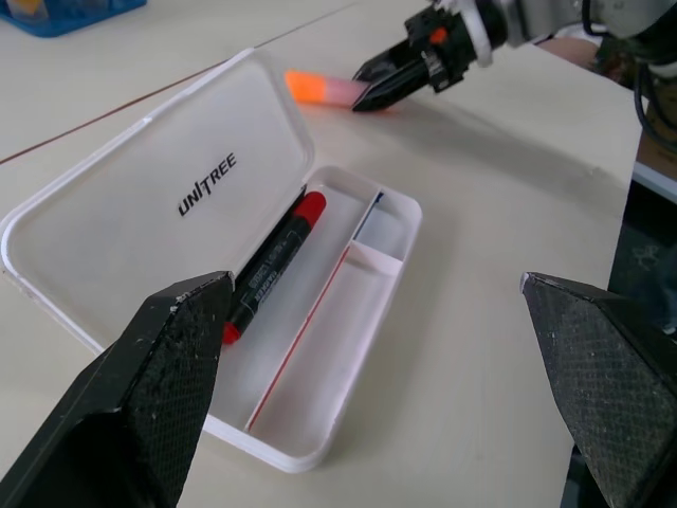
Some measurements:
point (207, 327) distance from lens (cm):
8.5
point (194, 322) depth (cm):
7.7
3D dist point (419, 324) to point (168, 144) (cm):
17.3
